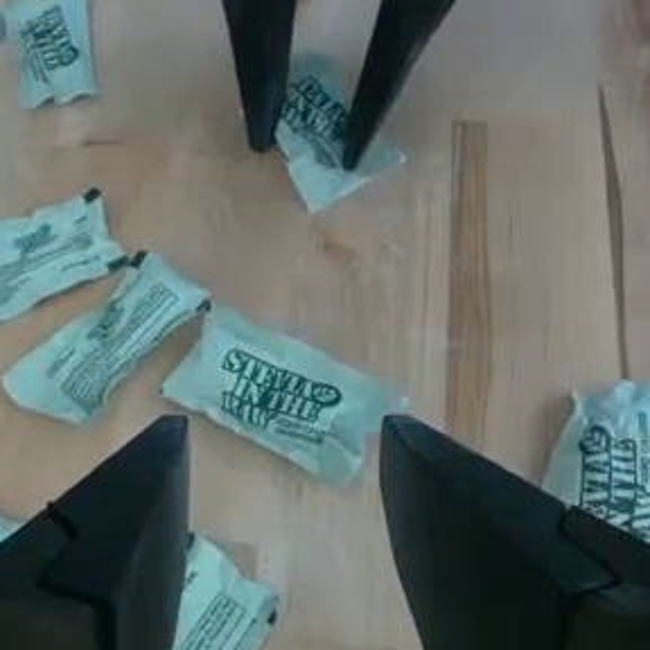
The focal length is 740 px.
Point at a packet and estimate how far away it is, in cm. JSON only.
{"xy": [258, 380], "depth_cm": 19.6}
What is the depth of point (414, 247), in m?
0.213
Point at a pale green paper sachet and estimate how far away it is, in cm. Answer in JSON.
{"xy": [16, 258], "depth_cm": 22.8}
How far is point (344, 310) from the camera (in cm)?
20.8
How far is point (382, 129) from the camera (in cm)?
23.2
